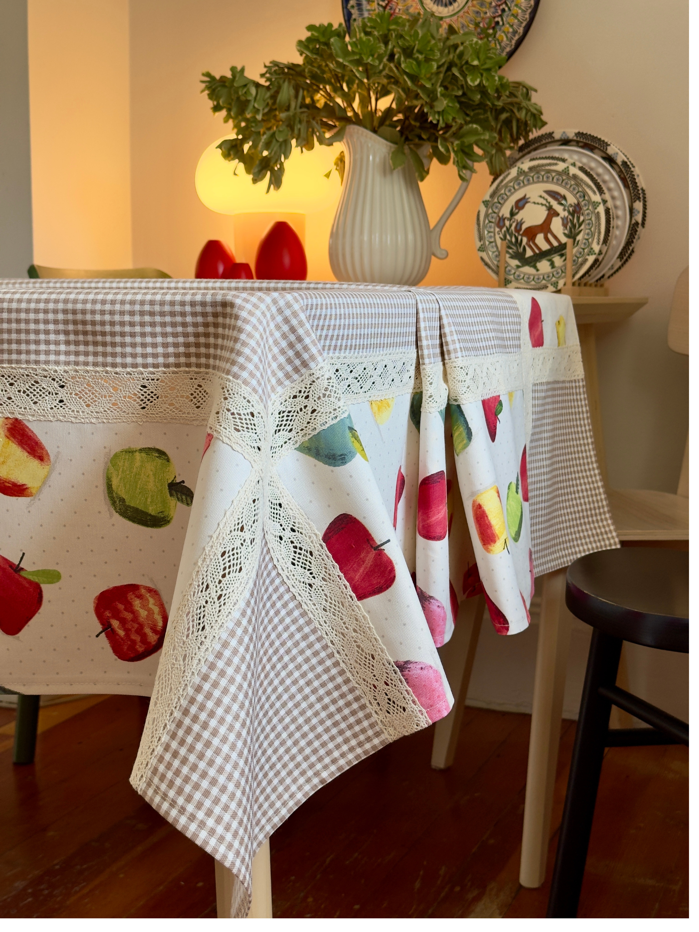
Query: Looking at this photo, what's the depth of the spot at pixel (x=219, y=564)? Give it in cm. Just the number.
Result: 132.0
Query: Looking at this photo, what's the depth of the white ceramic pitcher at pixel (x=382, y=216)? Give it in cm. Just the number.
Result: 205.9
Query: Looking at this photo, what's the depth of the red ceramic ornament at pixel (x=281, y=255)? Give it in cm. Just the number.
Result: 209.1
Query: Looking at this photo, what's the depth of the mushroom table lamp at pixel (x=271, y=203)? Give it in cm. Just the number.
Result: 257.9
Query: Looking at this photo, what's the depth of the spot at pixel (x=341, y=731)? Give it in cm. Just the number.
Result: 140.9
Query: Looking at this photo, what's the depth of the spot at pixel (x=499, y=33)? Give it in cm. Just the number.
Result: 251.4
